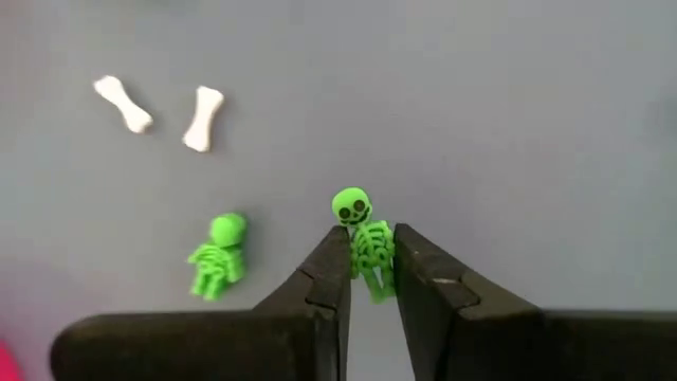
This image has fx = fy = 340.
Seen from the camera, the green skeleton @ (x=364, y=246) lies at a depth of 9.7 cm.
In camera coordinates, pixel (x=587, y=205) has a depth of 12.5 cm.
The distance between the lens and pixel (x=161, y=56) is 14.1 cm.
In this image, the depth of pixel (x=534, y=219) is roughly 12.7 cm.
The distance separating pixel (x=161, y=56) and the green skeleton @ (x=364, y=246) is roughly 11.5 cm.
